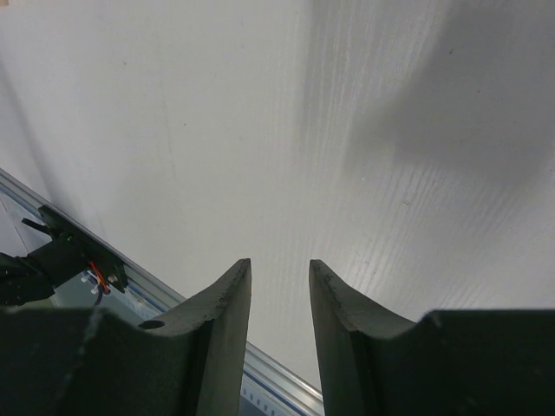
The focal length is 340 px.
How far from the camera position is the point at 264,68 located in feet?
0.655

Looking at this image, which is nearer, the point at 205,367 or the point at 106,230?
the point at 205,367

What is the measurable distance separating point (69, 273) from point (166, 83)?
375 mm

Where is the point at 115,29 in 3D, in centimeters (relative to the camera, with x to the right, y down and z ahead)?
(-12.8, -14.4, 25.3)

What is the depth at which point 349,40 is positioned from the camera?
6.52 inches

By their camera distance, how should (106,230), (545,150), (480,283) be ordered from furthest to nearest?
1. (106,230)
2. (480,283)
3. (545,150)

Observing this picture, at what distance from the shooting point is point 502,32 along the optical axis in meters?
0.132

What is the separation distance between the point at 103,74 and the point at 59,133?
5.87 inches

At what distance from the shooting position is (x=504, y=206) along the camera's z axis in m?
0.169

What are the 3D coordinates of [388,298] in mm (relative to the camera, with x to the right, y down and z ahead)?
(79, 62, 245)

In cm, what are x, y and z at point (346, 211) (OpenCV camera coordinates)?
(4.5, -0.2, 22.5)

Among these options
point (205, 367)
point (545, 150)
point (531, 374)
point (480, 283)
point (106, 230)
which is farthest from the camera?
point (106, 230)

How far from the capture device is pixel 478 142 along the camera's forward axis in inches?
6.27

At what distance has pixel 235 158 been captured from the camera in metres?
0.254

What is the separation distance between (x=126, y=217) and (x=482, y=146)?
38.0 cm

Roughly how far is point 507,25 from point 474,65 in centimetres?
1.7

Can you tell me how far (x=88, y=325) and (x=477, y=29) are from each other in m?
0.170

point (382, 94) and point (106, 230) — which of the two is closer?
point (382, 94)

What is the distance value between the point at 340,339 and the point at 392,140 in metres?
0.135

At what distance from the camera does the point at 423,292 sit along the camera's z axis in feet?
0.738

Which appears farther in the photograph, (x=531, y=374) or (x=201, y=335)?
(x=201, y=335)

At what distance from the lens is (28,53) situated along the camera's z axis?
1.102ft

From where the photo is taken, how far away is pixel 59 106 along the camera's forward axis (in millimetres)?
357
